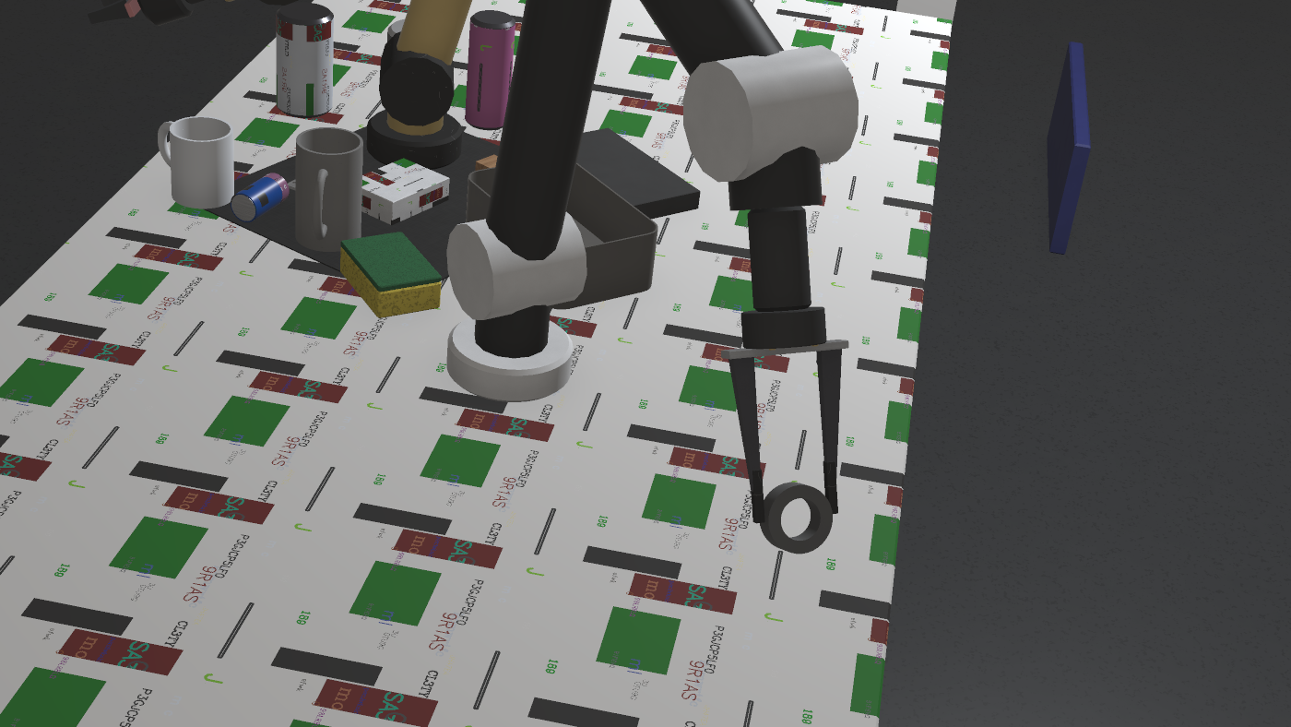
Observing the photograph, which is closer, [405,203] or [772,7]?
[405,203]

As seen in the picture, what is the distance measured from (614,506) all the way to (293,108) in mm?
836

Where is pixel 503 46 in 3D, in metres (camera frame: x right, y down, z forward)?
(-0.165, -0.370, 2.164)

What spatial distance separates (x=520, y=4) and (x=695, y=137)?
128.4cm

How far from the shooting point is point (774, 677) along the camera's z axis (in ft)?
4.61

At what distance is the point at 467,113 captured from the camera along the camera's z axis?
2.21 metres

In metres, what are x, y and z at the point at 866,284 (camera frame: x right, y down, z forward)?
(0.235, -0.084, 1.974)

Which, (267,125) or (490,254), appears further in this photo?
(267,125)

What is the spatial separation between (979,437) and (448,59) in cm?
153.0

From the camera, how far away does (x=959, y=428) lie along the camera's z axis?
10.820 ft

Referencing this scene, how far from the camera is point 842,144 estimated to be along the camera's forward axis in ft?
4.50

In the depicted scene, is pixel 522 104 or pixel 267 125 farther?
pixel 267 125

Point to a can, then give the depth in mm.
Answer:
(304,59), 2153 mm

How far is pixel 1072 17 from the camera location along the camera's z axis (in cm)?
526.7

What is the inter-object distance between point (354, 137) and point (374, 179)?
0.344ft

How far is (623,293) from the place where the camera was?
6.210 feet

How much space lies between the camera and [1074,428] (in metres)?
3.34

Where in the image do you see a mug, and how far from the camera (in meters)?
(328, 187), 1.875 meters

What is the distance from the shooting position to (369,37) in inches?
95.84
